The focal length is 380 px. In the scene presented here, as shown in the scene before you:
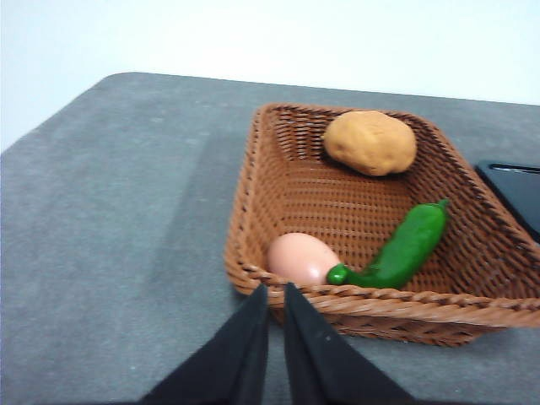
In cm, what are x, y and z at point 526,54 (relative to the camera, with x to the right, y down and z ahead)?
(44.9, -26.6, 68.7)

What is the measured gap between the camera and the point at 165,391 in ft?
0.229

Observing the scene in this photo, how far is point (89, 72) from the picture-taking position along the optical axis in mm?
696

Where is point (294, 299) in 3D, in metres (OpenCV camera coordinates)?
(0.005, 0.027, 0.108)

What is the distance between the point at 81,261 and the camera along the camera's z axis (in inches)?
11.43

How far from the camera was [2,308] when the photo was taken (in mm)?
249

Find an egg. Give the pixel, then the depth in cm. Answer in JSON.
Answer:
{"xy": [301, 257], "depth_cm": 24.5}

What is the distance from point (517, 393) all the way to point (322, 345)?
0.698 ft

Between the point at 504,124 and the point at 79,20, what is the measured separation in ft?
2.374

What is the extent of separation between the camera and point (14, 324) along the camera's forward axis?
240 millimetres

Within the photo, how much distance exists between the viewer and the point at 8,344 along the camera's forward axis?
228 mm

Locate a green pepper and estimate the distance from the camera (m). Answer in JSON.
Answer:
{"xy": [405, 246], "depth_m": 0.276}

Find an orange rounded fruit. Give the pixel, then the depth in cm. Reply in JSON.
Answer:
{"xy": [370, 142], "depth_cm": 37.4}

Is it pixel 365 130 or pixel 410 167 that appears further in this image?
pixel 410 167

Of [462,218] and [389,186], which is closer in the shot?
[462,218]

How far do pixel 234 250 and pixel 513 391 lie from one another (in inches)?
7.33

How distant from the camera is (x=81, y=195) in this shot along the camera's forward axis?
362 mm

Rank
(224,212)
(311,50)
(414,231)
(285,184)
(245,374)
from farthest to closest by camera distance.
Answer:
(311,50) → (285,184) → (224,212) → (414,231) → (245,374)

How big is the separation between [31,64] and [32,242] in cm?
52.3

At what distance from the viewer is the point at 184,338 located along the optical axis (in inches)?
9.49
